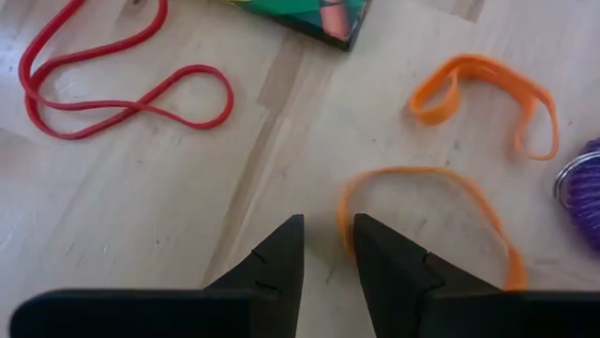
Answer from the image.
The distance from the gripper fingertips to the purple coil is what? About 9.1 centimeters from the purple coil.
